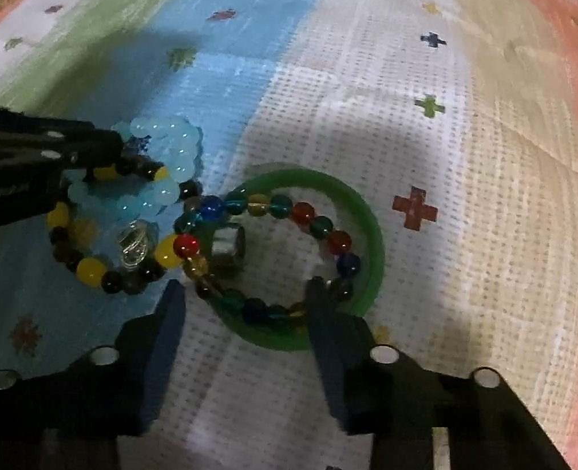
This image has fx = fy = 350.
Seen from the camera, point 285,119 lies at a depth of 6.4 inches.
The camera depth at point 353,196 is 5.6 inches.
Measured in 3D, the distance from point 168,147 to point 351,398 is 5.4 inches.
